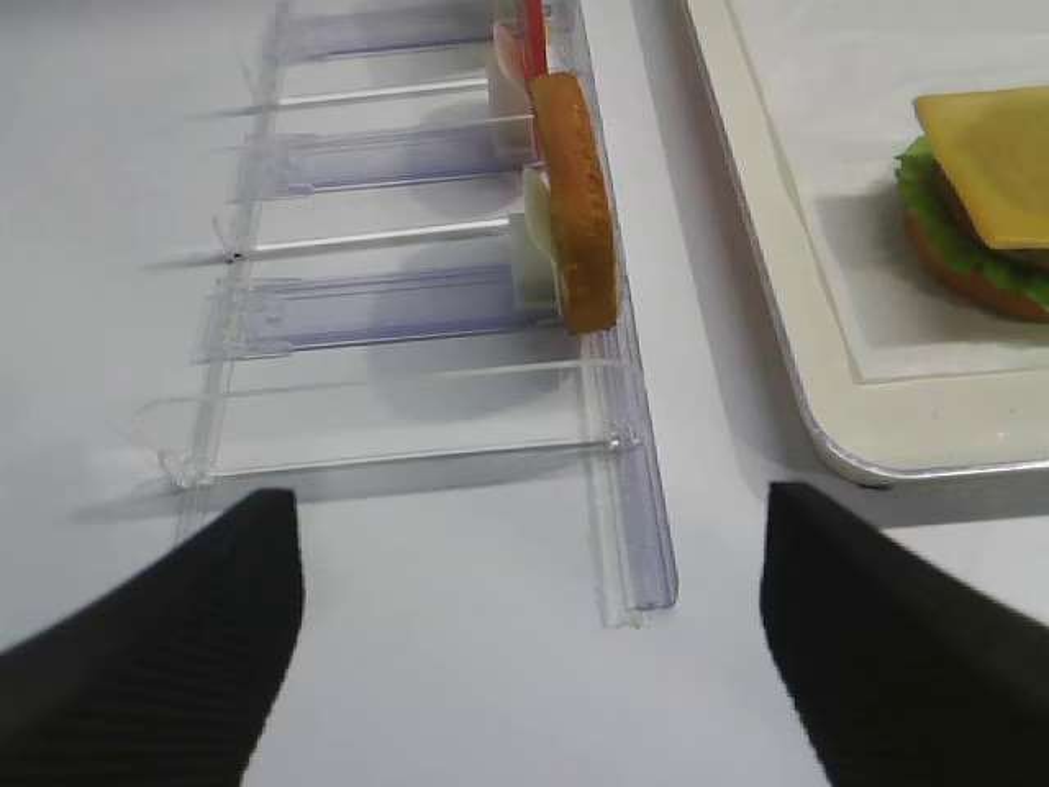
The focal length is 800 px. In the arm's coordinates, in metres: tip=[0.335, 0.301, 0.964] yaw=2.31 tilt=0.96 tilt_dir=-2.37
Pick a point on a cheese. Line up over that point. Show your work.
Cheese: pixel (989, 138)
Where the gripper would land: (551, 724)
Error right in the image ~ 0.179 m
Error up in the image ~ 0.204 m
Image right, in the arm's axes = (cos(yaw), sin(yaw)) = (cos(2.31), sin(2.31)) = (-0.674, 0.739)
Image up, in the arm's axes = (-sin(yaw), cos(yaw)) = (-0.739, -0.674)
Move = error right * image right + error up * image up = 0.179 * (-0.674, 0.739) + 0.204 * (-0.739, -0.674) = (-0.271, -0.005) m
New position = tip + move = (0.335, 0.301) + (-0.271, -0.005) = (0.064, 0.296) m
Distance to move = sqrt((-0.271)**2 + (-0.005)**2) = 0.271 m
Lined up before the move (within 0.02 m)? 0.271 >= 0.02, so no
